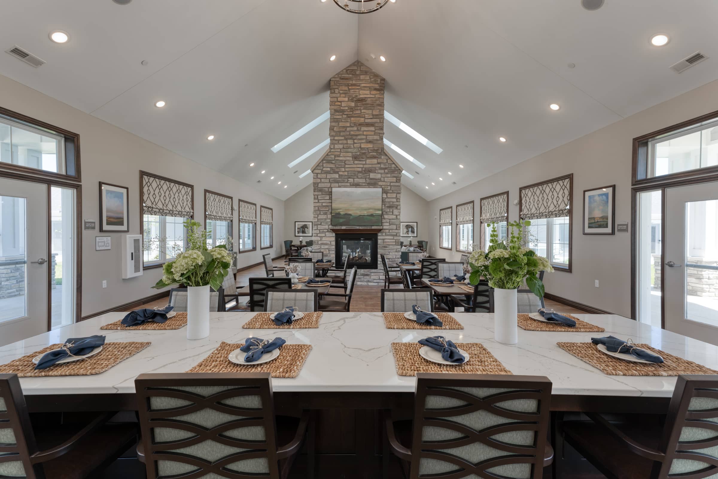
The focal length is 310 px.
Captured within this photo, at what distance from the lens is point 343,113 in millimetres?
7930

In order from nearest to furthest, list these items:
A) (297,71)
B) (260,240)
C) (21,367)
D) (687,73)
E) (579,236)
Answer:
(21,367) → (687,73) → (579,236) → (297,71) → (260,240)

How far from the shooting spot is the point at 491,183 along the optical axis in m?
8.43

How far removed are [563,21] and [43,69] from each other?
5.63 meters

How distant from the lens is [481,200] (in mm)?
9109

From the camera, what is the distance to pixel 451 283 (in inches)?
147

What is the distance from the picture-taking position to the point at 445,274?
457cm

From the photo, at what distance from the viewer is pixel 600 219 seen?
4.71 meters

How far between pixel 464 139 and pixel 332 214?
3657mm

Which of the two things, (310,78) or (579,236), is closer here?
(579,236)

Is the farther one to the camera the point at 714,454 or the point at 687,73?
the point at 687,73

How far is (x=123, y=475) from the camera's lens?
1.51m

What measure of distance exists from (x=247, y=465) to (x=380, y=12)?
614 cm

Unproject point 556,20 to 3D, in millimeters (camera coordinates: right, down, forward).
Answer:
(2164, -2404, 3443)

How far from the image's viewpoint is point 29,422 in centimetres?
98

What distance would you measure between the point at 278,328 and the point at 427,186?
12555mm

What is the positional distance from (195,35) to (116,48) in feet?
3.10

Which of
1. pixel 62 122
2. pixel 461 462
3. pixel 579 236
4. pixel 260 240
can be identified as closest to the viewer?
pixel 461 462

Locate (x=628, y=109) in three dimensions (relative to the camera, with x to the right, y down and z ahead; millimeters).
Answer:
(3456, -1672, 4027)

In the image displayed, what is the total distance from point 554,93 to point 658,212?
2.04m

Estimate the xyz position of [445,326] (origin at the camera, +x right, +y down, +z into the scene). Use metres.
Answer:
(0.49, 0.49, 1.77)

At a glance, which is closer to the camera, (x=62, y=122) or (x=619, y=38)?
(x=619, y=38)

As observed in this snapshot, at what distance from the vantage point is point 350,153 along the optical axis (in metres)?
8.05
